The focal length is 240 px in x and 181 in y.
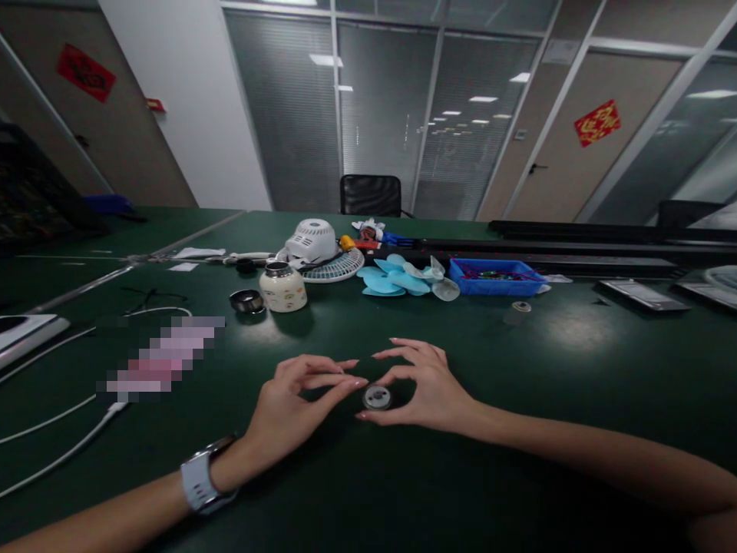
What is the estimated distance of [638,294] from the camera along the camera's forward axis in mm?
529

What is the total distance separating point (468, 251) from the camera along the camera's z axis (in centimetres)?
66.0

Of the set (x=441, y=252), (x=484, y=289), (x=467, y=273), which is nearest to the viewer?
(x=484, y=289)

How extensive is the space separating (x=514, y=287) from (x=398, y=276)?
0.885ft

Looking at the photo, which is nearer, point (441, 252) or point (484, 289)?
point (484, 289)

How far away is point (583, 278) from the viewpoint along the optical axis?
0.624m

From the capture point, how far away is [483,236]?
38.00 inches

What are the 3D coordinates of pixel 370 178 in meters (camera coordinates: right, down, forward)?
(0.020, -0.877, 1.646)

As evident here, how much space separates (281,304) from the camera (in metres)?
0.454

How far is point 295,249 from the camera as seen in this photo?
53.5 centimetres

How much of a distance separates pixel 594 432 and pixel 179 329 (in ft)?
1.820

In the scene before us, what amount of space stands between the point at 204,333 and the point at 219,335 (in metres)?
0.025

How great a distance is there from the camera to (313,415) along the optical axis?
0.225 metres

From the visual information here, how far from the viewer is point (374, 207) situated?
1.743 meters

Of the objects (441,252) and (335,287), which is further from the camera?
(441,252)

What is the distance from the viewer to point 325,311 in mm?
492

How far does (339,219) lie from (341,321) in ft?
4.240

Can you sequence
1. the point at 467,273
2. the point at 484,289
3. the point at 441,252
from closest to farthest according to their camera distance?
the point at 484,289 < the point at 467,273 < the point at 441,252

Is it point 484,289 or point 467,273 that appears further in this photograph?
point 467,273

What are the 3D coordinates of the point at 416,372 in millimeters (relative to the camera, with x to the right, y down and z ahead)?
(53, 141, 260)

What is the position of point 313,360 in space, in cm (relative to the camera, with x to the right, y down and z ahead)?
(-5.3, 11.0, 24.1)

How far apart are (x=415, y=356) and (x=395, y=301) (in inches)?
9.33

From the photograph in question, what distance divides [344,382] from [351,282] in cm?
35.3
